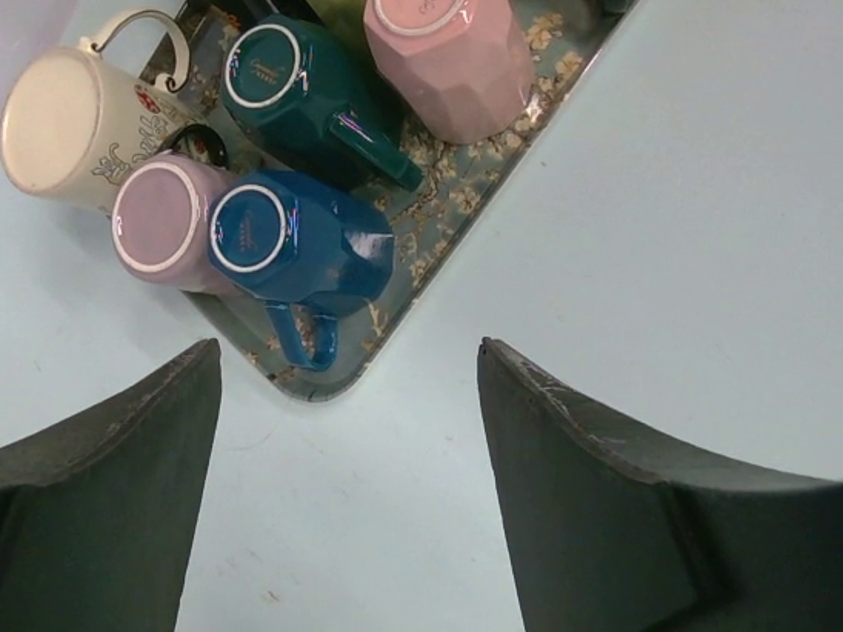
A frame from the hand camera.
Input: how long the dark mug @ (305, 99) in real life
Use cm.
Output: 12.6
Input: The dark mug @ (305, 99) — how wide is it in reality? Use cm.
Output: 7.3
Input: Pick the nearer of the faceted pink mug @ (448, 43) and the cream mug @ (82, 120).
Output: faceted pink mug
